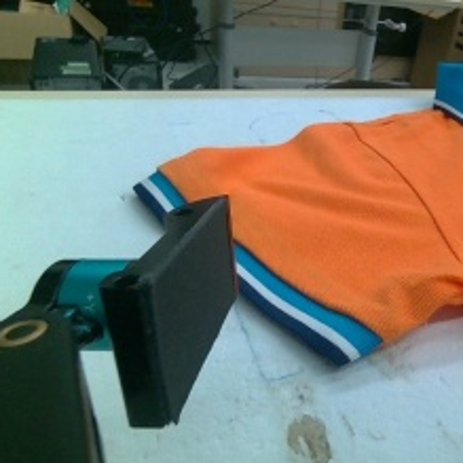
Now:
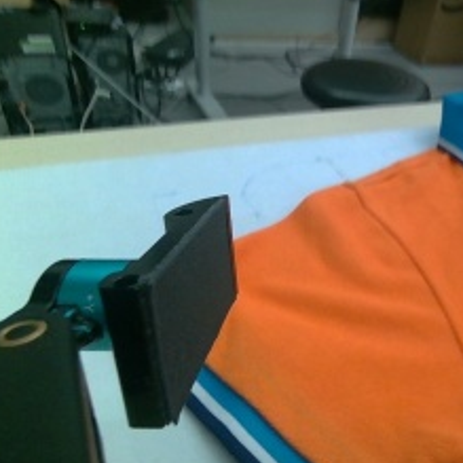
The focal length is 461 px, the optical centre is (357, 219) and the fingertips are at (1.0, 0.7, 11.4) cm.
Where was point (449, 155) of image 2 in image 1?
[443, 111]
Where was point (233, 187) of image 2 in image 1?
[241, 123]
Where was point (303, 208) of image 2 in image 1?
[303, 134]
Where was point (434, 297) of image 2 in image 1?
[419, 199]
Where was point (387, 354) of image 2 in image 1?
[370, 230]
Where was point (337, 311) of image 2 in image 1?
[327, 201]
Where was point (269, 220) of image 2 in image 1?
[272, 143]
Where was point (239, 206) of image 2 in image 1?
[246, 135]
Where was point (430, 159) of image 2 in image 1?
[424, 114]
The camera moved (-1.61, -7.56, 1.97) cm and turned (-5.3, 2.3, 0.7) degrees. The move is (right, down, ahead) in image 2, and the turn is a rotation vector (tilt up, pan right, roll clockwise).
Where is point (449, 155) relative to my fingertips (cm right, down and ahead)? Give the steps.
Match in image 1: (443, 111)
Lens distortion: small
With the camera's turn undone = (443, 111) rotated by (5.3, -2.3, -0.7) degrees = (424, 65)
Shift in y = 65 - 155 = -90 px
Pixels from centre = 65 - 219 = -154 px
Depth = (focal length * move down - pixels from centre * move ahead) / shift = (461 * (-7.56) - (-154) * 1.97) / (-90) = (-3485.16 - (-303.38)) / (-90) = -3181.78 / (-90) = 35.4 cm
Right of the camera = (x - centre x) * depth / focal length = (449 - 357) * 35.4 / 461 = 7.1 cm
Down from the camera = (y - centre y) * depth / focal length = (155 - 219) * 35.4 / 461 = -4.9 cm
From the fingertips = (right, down, depth) - fingertips = (7.1, -4.9, 35.4) - (1.0, 0.7, 11.4) = (6.1, -5.6, 24.0) cm
Between the fingers? no
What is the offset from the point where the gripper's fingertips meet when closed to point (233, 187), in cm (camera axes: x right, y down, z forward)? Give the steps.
Match in image 1: (241, 123)
Lens distortion: small
With the camera's turn undone = (241, 123) rotated by (5.3, -2.3, -0.7) degrees = (217, 78)
Shift in y = 78 - 187 = -109 px
Pixels from centre = 78 - 219 = -141 px
Depth = (focal length * move down - pixels from centre * move ahead) / shift = (461 * (-7.56) - (-141) * 1.97) / (-109) = (-3485.16 - (-277.77)) / (-109) = -3207.39 / (-109) = 29.4 cm
Right of the camera = (x - centre x) * depth / focal length = (233 - 357) * 29.4 / 461 = -7.9 cm
Down from the camera = (y - centre y) * depth / focal length = (187 - 219) * 29.4 / 461 = -2.0 cm
From the fingertips = (right, down, depth) - fingertips = (-7.9, -2.0, 29.4) - (1.0, 0.7, 11.4) = (-8.9, -2.7, 18.0) cm
Between the fingers? no
